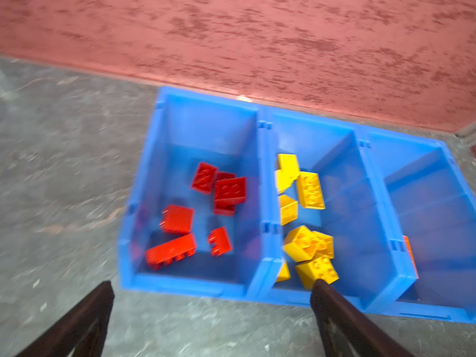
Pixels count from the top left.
<question>How far sideways must you move the gripper to be aligned with the yellow brick located at (310, 195)?</question>
<answer>174 mm to the right.</answer>
<question>you're the gripper. is the red lego located at (179, 248) less than 100 mm from your fingertips? Answer yes or no.</question>
<answer>No.</answer>
<question>How far forward, along the gripper's axis, is the yellow brick located at (310, 195) from the tips of the jaws?</question>
<answer>234 mm.</answer>
